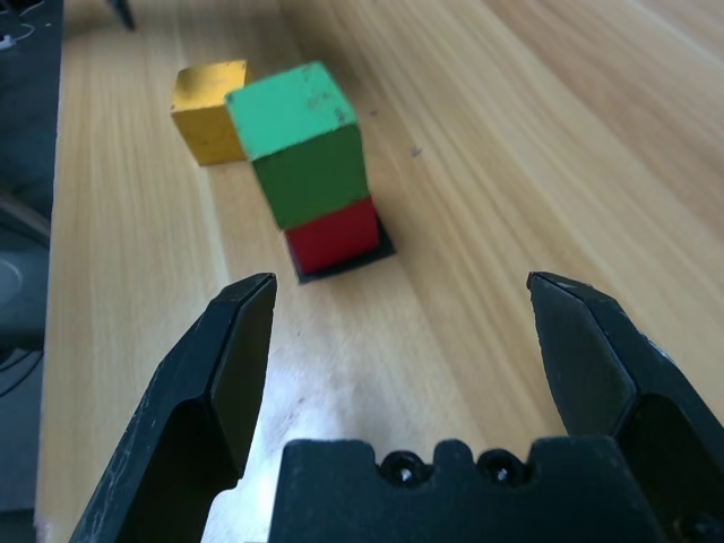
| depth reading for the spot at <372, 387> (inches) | 7.1 |
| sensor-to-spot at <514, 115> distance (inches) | 10.2 |
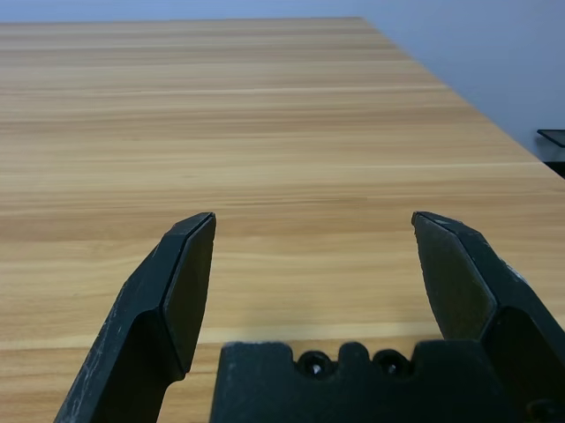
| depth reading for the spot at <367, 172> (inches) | 11.7 |
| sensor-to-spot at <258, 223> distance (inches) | 9.5 |
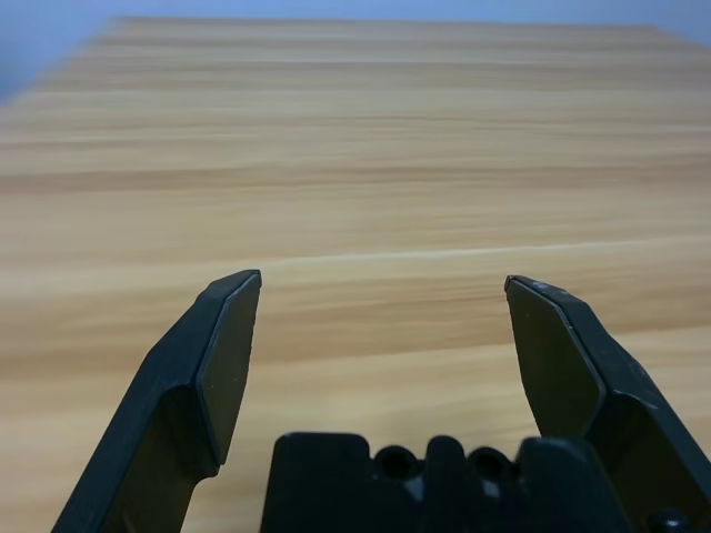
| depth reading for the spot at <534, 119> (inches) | 21.2 |
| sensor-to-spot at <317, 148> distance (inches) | 18.1 |
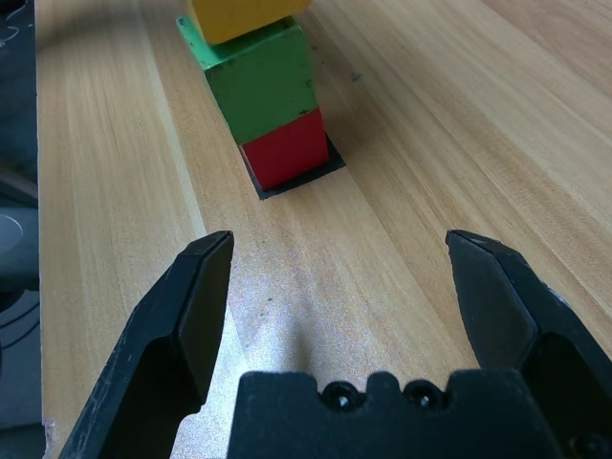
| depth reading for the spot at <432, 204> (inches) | 7.0 |
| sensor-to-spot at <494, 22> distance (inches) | 9.4 |
